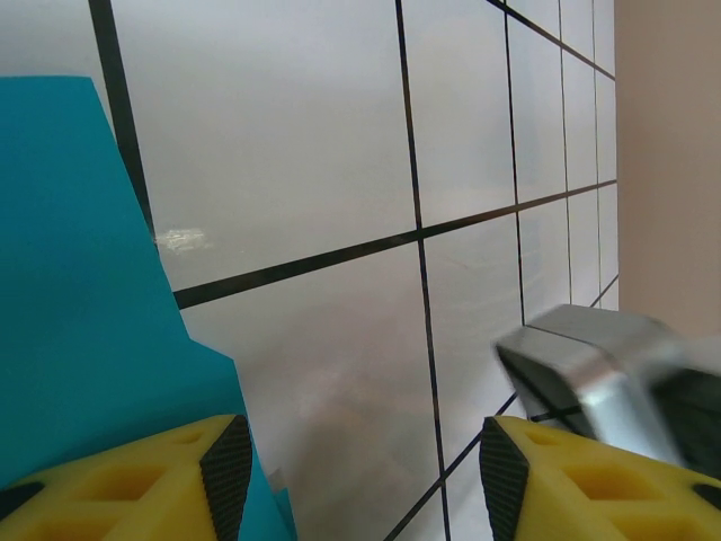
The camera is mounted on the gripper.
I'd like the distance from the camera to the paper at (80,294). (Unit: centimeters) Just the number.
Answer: 7.7
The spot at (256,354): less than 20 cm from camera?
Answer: Yes.
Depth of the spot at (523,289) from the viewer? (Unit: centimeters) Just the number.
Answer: 25.0
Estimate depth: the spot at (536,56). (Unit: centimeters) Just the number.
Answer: 26.0
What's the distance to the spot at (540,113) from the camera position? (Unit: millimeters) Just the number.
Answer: 268
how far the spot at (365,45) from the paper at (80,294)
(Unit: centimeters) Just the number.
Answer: 10.8
